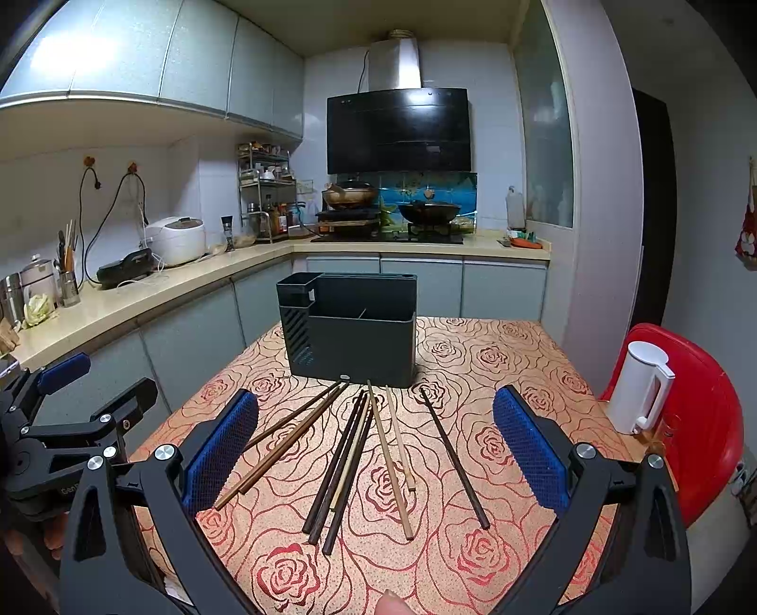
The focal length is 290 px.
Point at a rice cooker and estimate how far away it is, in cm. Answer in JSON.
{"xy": [177, 240], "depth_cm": 99.2}
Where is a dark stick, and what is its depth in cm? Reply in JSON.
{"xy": [443, 434], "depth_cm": 34.2}
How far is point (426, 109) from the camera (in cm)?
135.9
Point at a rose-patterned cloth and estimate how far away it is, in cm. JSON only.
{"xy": [450, 355], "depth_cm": 53.6}
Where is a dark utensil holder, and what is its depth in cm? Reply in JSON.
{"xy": [348, 325], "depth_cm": 42.7}
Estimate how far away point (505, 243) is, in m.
1.218
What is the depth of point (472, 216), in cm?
163.4
